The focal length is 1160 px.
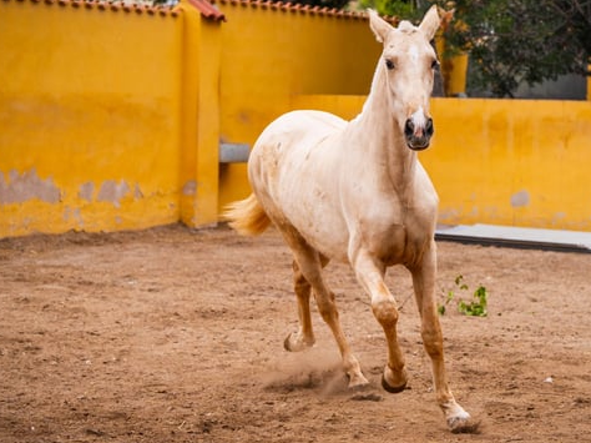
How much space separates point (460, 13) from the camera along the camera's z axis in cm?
1479

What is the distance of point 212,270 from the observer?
11.1 m

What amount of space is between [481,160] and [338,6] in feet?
37.3

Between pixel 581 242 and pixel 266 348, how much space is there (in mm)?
5603

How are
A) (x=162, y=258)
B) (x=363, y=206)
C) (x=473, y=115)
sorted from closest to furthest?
(x=363, y=206), (x=162, y=258), (x=473, y=115)

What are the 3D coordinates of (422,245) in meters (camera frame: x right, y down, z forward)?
(0.62, 0.12, 5.61)

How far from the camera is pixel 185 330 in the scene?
831cm

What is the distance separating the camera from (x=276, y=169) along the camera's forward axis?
6972 mm

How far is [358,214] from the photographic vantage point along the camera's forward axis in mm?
5667

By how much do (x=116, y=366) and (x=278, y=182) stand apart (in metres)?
1.52

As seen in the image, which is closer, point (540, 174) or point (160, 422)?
point (160, 422)

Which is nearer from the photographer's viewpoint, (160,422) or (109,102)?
(160,422)

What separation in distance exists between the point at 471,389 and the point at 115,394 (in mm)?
1966

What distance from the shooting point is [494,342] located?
775cm

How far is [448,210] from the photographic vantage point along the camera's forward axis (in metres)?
14.2

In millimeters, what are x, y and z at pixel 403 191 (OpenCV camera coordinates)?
(519, -144, 5549)

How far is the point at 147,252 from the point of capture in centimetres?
1216

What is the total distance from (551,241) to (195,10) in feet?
16.9

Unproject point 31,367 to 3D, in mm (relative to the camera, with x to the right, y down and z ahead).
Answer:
(-1585, 878, 7083)

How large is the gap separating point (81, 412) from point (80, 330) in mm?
2305

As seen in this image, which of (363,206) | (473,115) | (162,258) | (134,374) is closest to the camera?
(363,206)

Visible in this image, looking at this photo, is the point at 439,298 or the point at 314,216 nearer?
the point at 314,216

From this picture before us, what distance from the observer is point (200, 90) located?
552 inches
